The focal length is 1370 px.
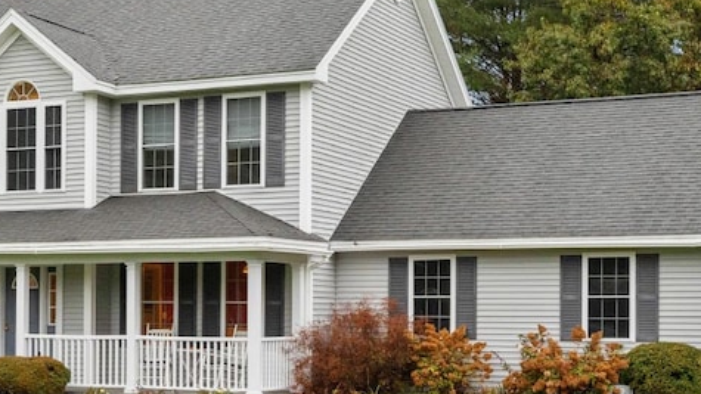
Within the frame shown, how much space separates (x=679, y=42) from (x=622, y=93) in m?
3.04

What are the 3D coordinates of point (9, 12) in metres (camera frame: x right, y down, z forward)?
(-6.01, -3.25, 23.97)

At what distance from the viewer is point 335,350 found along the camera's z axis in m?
21.4

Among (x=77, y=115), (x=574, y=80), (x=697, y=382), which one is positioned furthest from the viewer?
(x=574, y=80)

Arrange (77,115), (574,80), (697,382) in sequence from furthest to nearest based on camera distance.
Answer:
(574,80), (77,115), (697,382)

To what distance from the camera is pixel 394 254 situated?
75.7 feet

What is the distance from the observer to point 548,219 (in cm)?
2212

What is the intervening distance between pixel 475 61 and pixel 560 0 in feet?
12.2

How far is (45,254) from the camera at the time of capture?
2214 cm

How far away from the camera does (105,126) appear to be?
24.1 meters

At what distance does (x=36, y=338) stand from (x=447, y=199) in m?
7.31

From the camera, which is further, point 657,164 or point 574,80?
point 574,80

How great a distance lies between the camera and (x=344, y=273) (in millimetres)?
23547

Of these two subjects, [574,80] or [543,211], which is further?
[574,80]

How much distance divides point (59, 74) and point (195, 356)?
5960mm

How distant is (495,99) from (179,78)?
21278mm

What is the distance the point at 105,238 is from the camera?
71.1ft

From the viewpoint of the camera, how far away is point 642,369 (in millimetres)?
20293

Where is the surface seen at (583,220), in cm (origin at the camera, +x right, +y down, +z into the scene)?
(367, 38, 2185)

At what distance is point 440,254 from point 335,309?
1.99m

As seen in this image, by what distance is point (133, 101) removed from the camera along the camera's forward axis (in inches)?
949

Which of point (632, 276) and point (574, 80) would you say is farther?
point (574, 80)

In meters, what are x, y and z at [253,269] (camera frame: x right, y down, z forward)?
(-1.50, 1.11, 21.00)
